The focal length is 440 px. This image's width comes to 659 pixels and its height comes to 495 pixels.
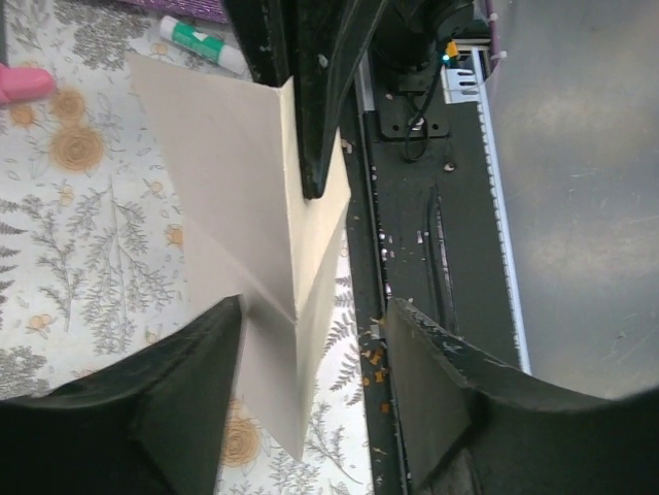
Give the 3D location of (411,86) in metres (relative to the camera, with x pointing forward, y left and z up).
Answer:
(0.430, -0.079, 0.155)

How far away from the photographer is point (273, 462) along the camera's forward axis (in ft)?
1.216

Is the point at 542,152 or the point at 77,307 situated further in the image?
the point at 542,152

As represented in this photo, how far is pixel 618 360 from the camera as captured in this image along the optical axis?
43.4 cm

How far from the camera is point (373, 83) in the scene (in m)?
0.433

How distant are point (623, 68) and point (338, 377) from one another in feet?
1.488

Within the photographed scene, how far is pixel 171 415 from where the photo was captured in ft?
0.264

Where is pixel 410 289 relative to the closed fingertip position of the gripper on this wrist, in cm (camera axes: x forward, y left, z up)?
(26.4, -8.1, -1.8)

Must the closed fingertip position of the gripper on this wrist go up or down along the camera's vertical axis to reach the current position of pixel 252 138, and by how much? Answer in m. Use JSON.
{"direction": "up", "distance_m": 0.048}

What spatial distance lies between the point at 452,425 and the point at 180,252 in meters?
0.343

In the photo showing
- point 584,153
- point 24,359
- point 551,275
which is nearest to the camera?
point 24,359

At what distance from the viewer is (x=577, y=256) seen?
444 mm

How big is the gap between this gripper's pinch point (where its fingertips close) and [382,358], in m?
0.284

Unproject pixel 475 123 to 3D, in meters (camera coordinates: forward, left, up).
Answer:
(0.448, -0.146, 0.124)

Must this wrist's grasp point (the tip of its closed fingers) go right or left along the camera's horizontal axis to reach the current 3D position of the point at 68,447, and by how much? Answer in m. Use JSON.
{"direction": "left", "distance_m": 0.024}

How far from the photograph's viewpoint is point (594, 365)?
16.89 inches

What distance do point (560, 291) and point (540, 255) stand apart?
0.132ft

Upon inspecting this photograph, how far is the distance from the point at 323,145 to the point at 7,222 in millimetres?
368

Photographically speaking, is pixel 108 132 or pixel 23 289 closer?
pixel 23 289

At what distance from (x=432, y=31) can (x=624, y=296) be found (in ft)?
1.052

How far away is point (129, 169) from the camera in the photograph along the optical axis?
0.389m

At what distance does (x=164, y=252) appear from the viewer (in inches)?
15.08

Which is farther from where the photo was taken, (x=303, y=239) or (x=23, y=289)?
(x=23, y=289)

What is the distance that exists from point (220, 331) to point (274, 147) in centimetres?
5.0

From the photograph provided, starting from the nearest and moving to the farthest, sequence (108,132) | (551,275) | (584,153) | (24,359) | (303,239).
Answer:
(303,239)
(24,359)
(108,132)
(551,275)
(584,153)

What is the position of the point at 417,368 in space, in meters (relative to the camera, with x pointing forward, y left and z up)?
(0.109, -0.021, -0.030)

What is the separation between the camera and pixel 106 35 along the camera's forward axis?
40.5 centimetres
